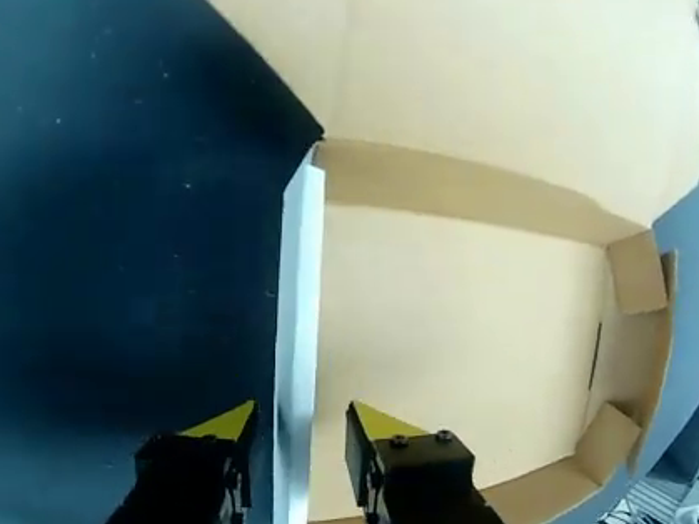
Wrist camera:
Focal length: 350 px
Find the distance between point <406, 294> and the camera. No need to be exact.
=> 0.13 metres
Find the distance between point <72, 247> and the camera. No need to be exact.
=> 0.10 metres
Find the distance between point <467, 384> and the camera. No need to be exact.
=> 0.14 metres
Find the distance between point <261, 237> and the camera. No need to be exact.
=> 0.12 metres
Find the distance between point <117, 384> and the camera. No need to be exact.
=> 0.10 metres
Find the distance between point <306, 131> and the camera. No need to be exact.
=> 0.12 metres
